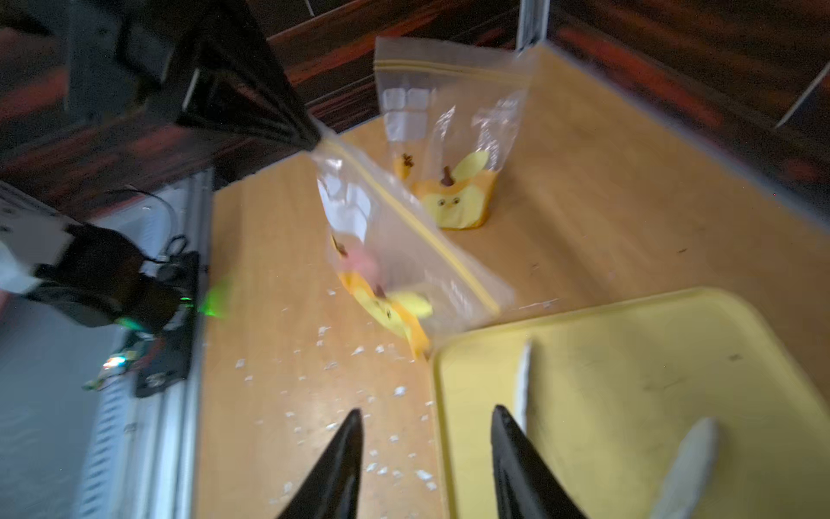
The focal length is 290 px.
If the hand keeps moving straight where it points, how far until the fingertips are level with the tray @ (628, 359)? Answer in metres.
0.146 m
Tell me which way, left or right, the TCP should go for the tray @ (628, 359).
right
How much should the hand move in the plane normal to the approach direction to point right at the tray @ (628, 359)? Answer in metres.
right: 0.196 m / down: 0.116 m
